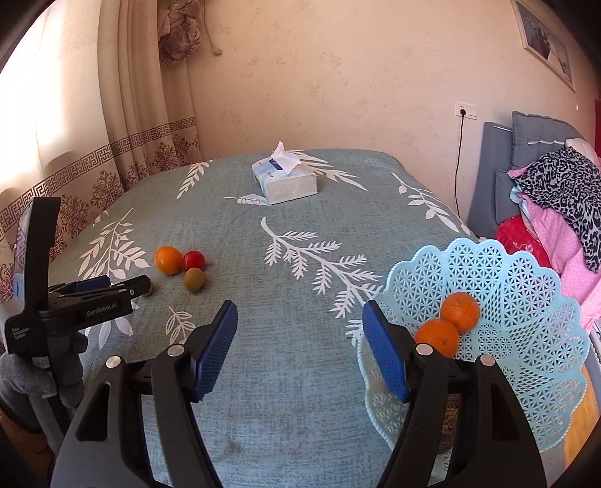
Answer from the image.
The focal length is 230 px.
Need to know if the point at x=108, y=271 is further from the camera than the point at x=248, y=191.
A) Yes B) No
B
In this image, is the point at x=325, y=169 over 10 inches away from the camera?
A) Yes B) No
A
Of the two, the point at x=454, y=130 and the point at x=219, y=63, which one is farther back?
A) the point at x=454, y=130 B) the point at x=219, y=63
A
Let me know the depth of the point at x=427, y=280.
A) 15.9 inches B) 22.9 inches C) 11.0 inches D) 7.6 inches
D
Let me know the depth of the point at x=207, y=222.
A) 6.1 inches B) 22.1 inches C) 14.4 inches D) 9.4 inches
C
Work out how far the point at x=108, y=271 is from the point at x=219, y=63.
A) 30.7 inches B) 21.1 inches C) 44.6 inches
C
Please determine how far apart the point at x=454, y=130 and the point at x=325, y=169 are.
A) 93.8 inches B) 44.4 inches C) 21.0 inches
B
